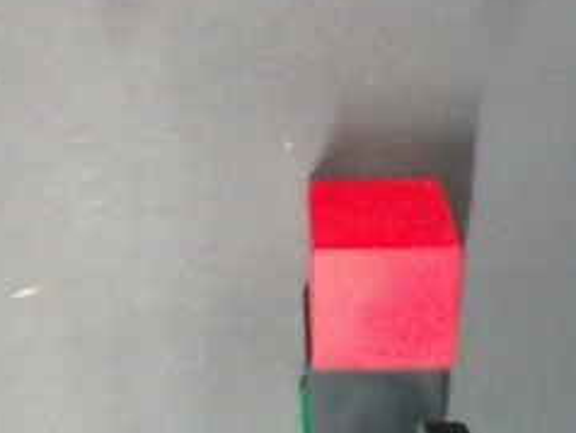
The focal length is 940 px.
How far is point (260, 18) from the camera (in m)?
0.234
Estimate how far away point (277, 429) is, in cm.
28.0
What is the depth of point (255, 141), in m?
0.247
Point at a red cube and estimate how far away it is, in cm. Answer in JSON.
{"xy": [386, 257], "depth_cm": 21.6}
